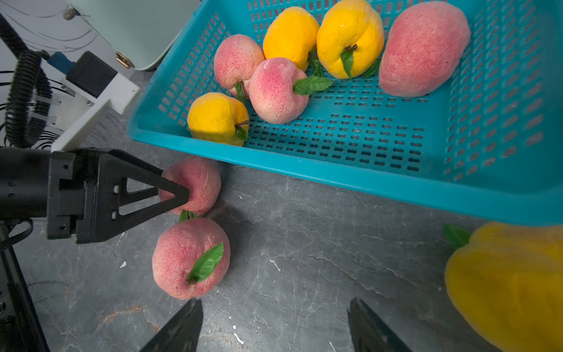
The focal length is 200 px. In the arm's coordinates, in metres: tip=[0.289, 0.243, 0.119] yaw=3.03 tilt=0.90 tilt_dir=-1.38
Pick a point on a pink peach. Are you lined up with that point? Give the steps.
Pink peach: at (278, 105)
Spot straight below the gripper: (318, 273)
Gap right in the image ≈ -0.026 m
Gap up in the image ≈ 0.167 m
Image right, in the arm's axes = (cos(yaw), sin(yaw)) = (cos(3.03), sin(3.03)) = (-0.994, 0.111)
Image up, in the arm's axes = (-sin(yaw), cos(yaw)) = (-0.111, -0.994)
Move = gap right × image right + gap up × image up = -0.026 × (-0.994, 0.111) + 0.167 × (-0.111, -0.994) = (0.007, -0.169) m
Target = tip + move = (0.289, 0.243) + (0.007, -0.169) = (0.296, 0.074) m
Distance to move = √(0.007² + (-0.169)²) = 0.169 m
Lined up (within 0.02 m)? 0.169 ≥ 0.02, so no
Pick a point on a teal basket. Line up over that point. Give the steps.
Teal basket: at (462, 149)
Spot straight below the gripper: (318, 273)
Gap right in the image ≈ 0.130 m
Gap up in the image ≈ 0.092 m
Image right, in the arm's axes = (cos(yaw), sin(yaw)) = (cos(3.03), sin(3.03)) = (-0.994, 0.111)
Image up, in the arm's axes = (-sin(yaw), cos(yaw)) = (-0.111, -0.994)
Move = gap right × image right + gap up × image up = 0.130 × (-0.994, 0.111) + 0.092 × (-0.111, -0.994) = (-0.139, -0.077) m
Target = tip + move = (0.289, 0.243) + (-0.139, -0.077) = (0.150, 0.166) m
Distance to move = √((-0.139)² + (-0.077)²) = 0.159 m
Lined up already (within 0.02 m)? 0.159 ≥ 0.02, so no
